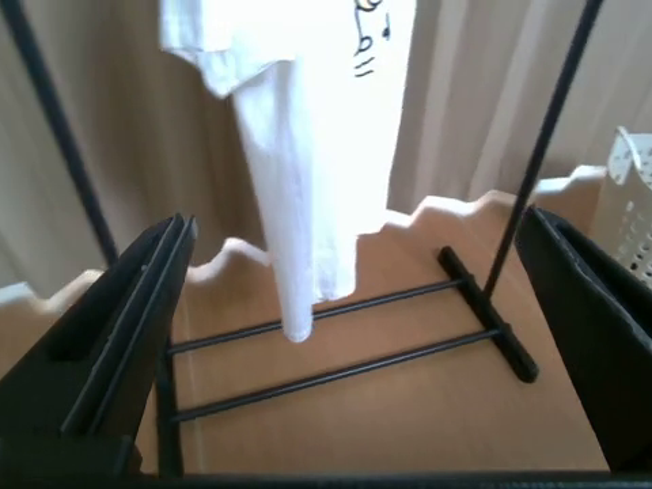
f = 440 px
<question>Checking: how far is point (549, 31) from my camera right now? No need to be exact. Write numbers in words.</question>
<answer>one hundred eleven centimetres</answer>
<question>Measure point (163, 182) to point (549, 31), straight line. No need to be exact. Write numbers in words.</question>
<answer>one hundred two centimetres</answer>
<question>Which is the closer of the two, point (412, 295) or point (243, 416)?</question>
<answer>point (243, 416)</answer>
